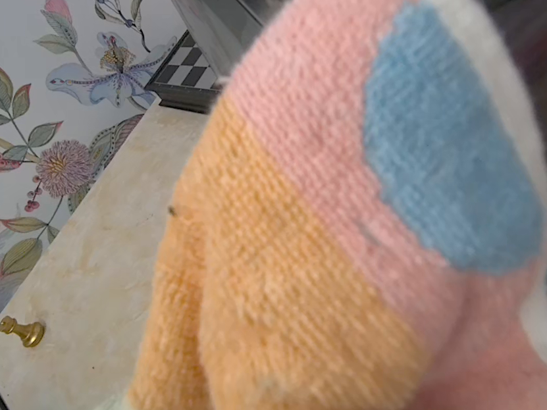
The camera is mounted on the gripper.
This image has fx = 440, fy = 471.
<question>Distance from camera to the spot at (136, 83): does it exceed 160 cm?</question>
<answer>no</answer>
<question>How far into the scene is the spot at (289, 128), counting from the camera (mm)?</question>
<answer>61</answer>
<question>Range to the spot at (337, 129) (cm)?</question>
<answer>5.9</answer>
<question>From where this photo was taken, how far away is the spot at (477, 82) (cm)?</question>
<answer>5.6</answer>
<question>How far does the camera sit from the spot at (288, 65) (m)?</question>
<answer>0.061</answer>
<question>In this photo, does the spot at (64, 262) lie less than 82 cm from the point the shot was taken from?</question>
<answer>yes</answer>
